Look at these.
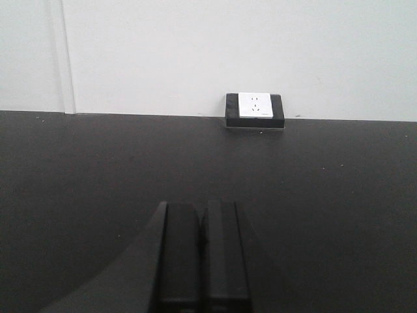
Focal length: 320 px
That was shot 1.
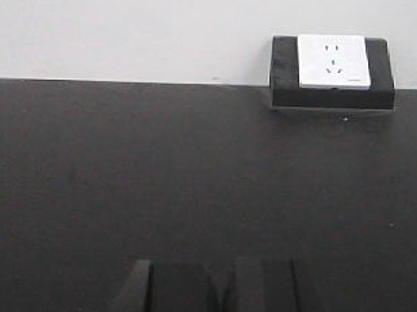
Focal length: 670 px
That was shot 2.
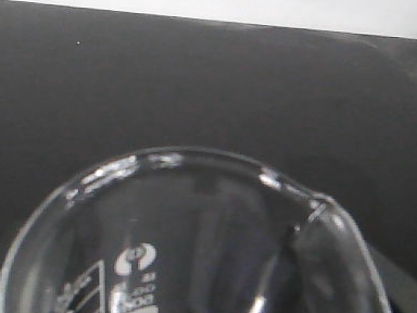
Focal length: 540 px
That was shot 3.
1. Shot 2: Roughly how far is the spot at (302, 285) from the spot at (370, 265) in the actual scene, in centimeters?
39.5
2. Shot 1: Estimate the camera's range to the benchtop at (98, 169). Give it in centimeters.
58.0
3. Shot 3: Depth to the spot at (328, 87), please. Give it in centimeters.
73.0
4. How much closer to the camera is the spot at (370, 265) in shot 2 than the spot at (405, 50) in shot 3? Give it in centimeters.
38.5
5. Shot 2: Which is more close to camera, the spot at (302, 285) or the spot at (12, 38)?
spot at (302, 285)
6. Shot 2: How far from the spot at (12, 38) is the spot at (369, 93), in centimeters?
46.4
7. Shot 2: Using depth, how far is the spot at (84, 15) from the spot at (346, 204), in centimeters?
46.3
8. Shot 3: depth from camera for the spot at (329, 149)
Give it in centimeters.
61.1
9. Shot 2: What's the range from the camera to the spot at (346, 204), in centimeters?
57.2
